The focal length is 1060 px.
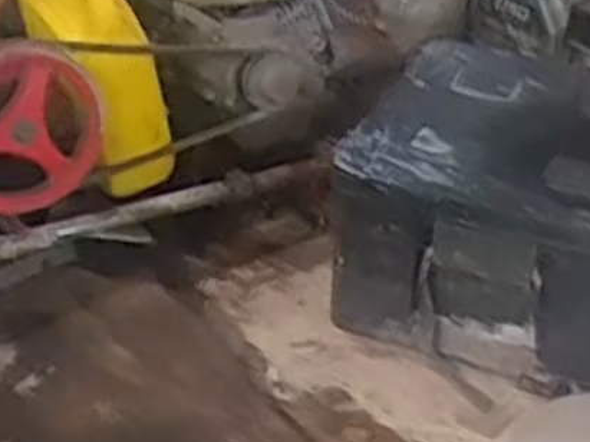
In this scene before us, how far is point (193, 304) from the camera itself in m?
1.305

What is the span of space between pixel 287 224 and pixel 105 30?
0.423 m

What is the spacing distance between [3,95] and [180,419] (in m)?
0.392

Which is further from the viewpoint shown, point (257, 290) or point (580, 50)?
point (580, 50)

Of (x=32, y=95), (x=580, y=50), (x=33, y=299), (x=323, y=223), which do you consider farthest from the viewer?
(x=580, y=50)

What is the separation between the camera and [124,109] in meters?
1.236

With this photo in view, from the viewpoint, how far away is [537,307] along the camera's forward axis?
117.5 cm

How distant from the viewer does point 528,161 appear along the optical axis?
1.165m

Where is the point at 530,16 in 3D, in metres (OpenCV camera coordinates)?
(0.393, -0.342, 1.750)

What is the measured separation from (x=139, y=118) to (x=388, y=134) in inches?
11.49

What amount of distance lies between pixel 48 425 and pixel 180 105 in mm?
430

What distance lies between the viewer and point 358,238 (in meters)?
1.199

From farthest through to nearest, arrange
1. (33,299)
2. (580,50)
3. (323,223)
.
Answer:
(580,50) → (323,223) → (33,299)

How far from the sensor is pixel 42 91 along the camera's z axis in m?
1.164

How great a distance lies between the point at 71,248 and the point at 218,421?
0.985ft

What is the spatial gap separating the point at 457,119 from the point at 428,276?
0.643 ft

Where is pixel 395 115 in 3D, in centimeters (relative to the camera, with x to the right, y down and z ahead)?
(12.0, -12.6, 126.5)

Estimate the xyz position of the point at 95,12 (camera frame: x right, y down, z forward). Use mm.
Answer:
(-221, -232, 1189)

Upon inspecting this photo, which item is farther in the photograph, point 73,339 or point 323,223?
point 323,223

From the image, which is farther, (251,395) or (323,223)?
(323,223)

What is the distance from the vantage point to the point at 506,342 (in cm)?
122.0

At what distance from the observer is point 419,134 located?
47.55 inches

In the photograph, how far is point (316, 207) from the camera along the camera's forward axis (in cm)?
143.9
